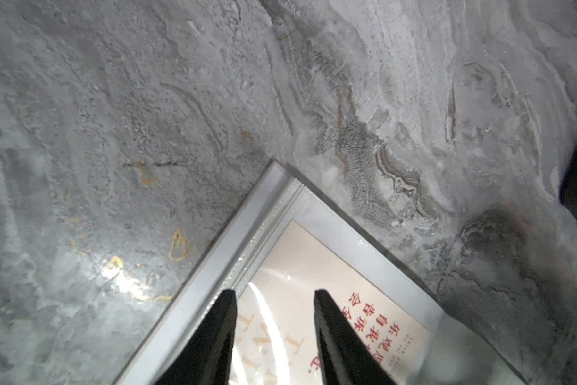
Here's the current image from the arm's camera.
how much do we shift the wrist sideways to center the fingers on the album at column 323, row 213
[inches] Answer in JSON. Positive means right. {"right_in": 1.2}
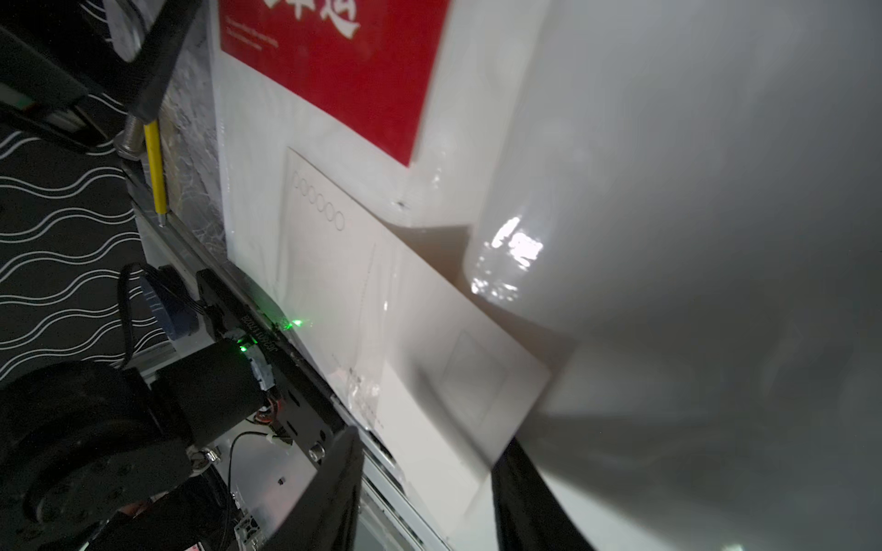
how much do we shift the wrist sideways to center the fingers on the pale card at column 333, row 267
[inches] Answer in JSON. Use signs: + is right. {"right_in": -1.7}
